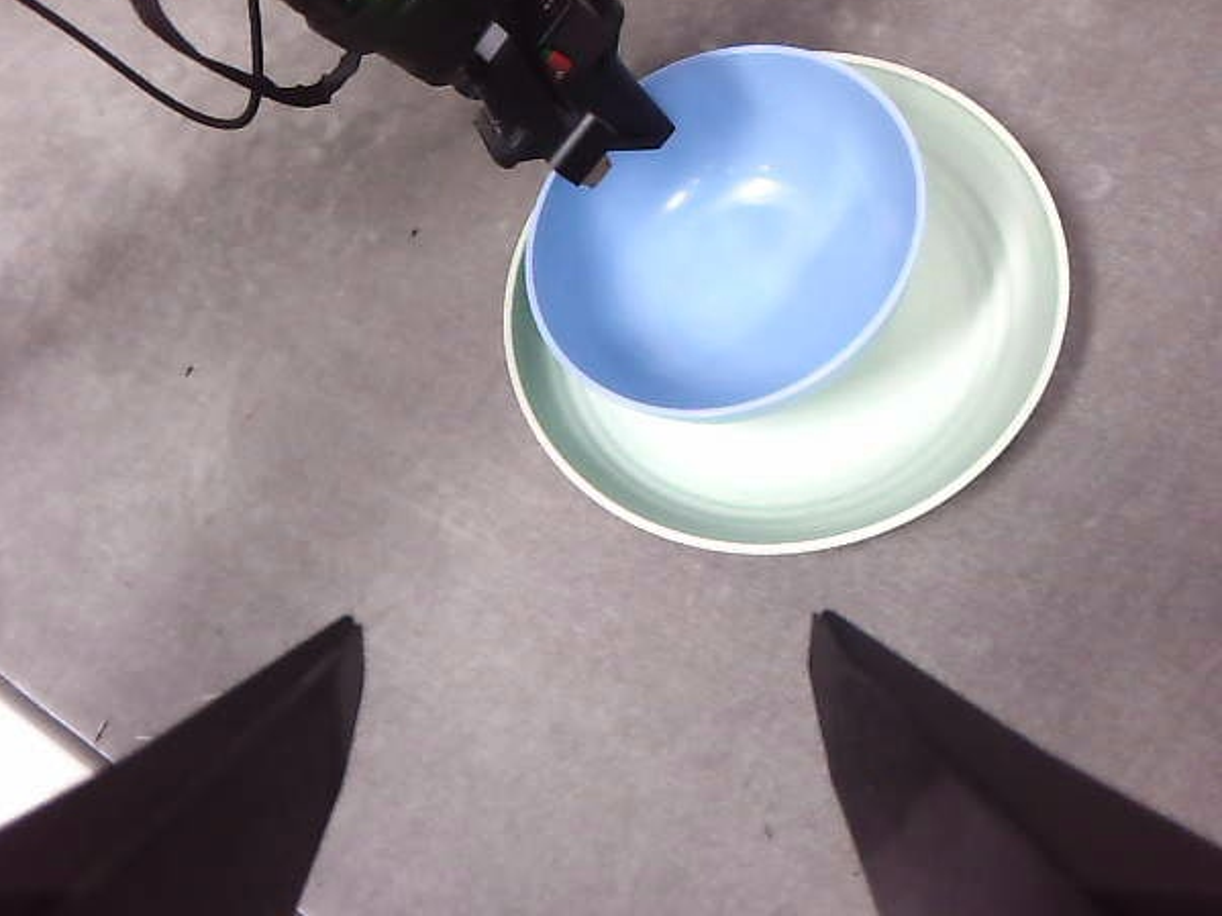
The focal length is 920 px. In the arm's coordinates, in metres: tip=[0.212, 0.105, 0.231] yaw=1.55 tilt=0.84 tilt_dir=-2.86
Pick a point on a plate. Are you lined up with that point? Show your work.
Plate: pixel (896, 437)
Going straight down, the gripper lands at: (779, 759)
Offset right in the image ≈ 0.051 m
Offset up in the image ≈ 0.106 m
Image right, in the arm's axes = (cos(yaw), sin(yaw)) = (cos(1.55), sin(1.55)) = (0.021, 1.000)
Image up, in the arm's axes = (-sin(yaw), cos(yaw)) = (-1.000, 0.021)
Move = offset right * image right + offset up * image up = 0.051 * (0.021, 1.000) + 0.106 * (-1.000, 0.021) = (-0.105, 0.053) m
Goal = tip + move = (0.212, 0.105) + (-0.105, 0.053) = (0.107, 0.158) m
Length of the move = sqrt((-0.105)^2 + 0.053^2) = 0.118 m
Lined up (within 0.02 m)? 0.118 >= 0.02, so no
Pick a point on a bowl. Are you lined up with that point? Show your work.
Bowl: pixel (733, 223)
Going straight down, the gripper lands at: (779, 759)
Offset right in the image ≈ 0.000 m
Offset up in the image ≈ 0.203 m
Image right, in the arm's axes = (cos(yaw), sin(yaw)) = (cos(1.55), sin(1.55)) = (0.021, 1.000)
Image up, in the arm's axes = (-sin(yaw), cos(yaw)) = (-1.000, 0.021)
Move = offset right * image right + offset up * image up = 0.000 * (0.021, 1.000) + 0.203 * (-1.000, 0.021) = (-0.203, 0.004) m
Goal = tip + move = (0.212, 0.105) + (-0.203, 0.004) = (0.009, 0.109) m
Length of the move = sqrt((-0.203)^2 + 0.004^2) = 0.203 m
Lined up (within 0.02 m)? 0.203 >= 0.02, so no
